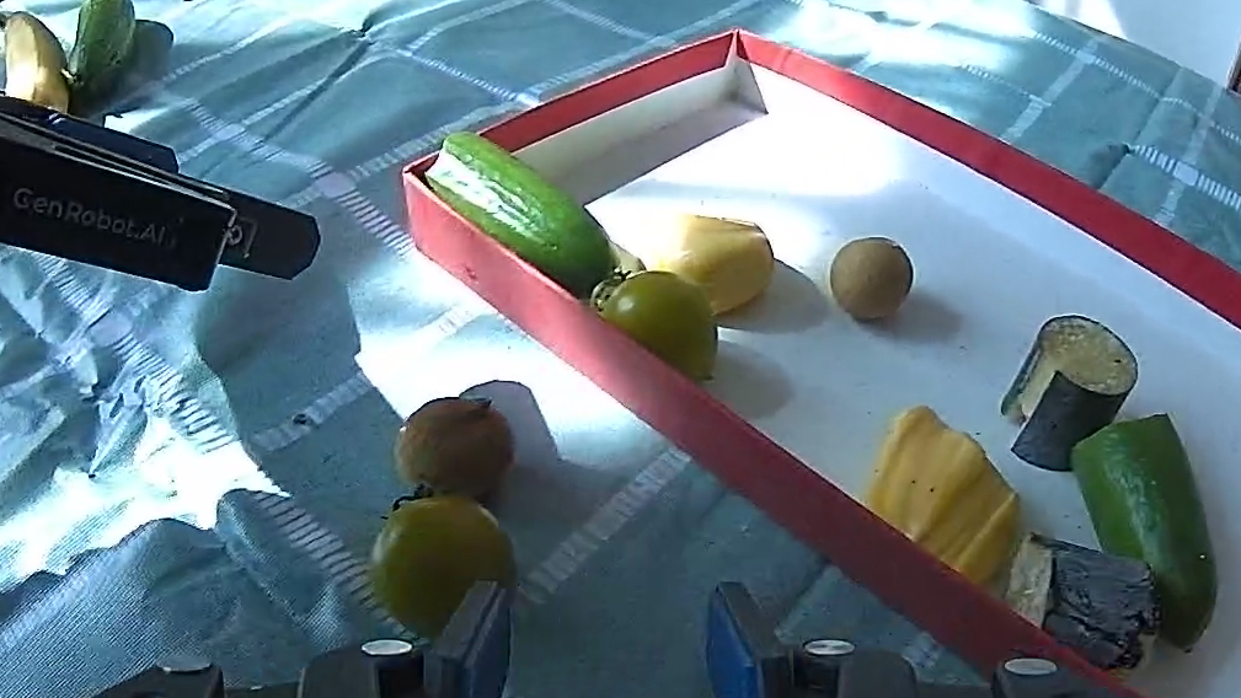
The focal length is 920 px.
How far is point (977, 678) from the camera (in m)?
0.212
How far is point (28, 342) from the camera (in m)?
0.285
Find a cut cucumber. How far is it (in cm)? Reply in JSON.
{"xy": [496, 189], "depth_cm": 29.9}
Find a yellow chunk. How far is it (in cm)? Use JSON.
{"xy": [934, 484], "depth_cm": 22.5}
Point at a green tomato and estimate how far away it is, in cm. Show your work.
Location: (653, 306)
Opposite edges: (619, 279), (717, 349)
Apparent size = √((717 - 619)² + (349 - 279)²) = 120 px
Real size ≈ 3.5 cm
Distance from the camera = focal length × real size / apparent size = 920 × 3.5 / 120 = 26.8 cm
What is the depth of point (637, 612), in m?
0.227
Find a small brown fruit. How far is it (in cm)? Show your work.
Location: (455, 445)
Opposite edges: (398, 438), (514, 453)
Apparent size = √((514 - 398)² + (453 - 438)²) = 117 px
Real size ≈ 3.1 cm
Distance from the camera = focal length × real size / apparent size = 920 × 3.1 / 117 = 24.4 cm
